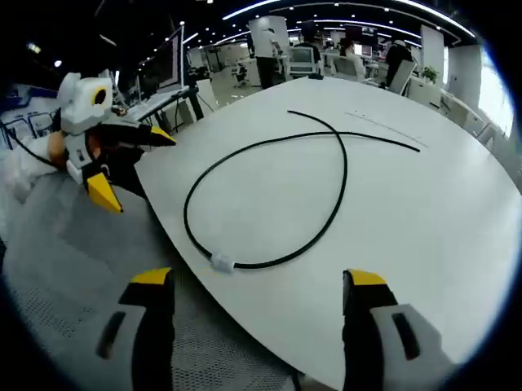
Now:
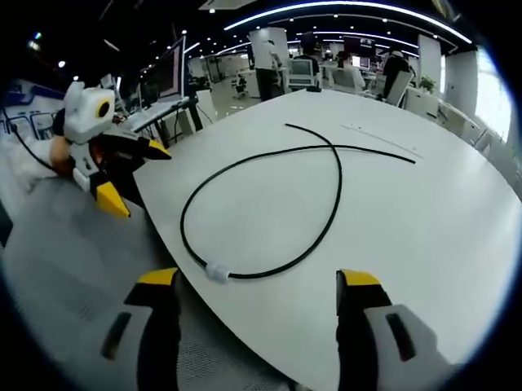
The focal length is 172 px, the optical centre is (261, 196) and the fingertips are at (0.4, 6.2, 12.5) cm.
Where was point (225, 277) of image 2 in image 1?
[231, 268]
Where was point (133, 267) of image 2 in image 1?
[135, 262]
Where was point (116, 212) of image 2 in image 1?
[108, 206]
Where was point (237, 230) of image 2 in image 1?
[241, 218]
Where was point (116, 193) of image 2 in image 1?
[107, 185]
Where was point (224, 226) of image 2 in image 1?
[228, 215]
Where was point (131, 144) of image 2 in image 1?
[132, 132]
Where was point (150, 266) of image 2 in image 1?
[152, 260]
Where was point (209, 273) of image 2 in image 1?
[214, 263]
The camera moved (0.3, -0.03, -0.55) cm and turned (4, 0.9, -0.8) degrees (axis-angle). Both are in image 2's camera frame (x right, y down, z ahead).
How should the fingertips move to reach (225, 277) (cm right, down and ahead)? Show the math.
Match in image 1: (231, 268)
Lens distortion: small
Corrected for the turn = (231, 268) rotated by (-4, -0.9, 0.8) degrees = (226, 282)
Shift in y = 282 - 277 = 5 px, too small to triangulate
Depth by eye: about 19.5 cm
Right of the camera: about -4.4 cm
Down from the camera: about 10.2 cm
Offset = (right, down, depth) - fingertips = (-4.4, 10.2, 19.5) - (0.4, 6.2, 12.5) = (-4.8, 4.0, 7.0) cm
Would the fingertips close on that exact spot? no
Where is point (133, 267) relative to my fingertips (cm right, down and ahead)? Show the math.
Match in image 1: (135, 262)
Lens distortion: too large to triangulate
Depth by eye: about 17.8 cm
Right of the camera: about -18.1 cm
Down from the camera: about 10.1 cm
Offset = (right, down, depth) - fingertips = (-18.1, 10.1, 17.8) - (0.4, 6.2, 12.5) = (-18.5, 3.9, 5.3) cm
Would the fingertips close on that exact spot? no
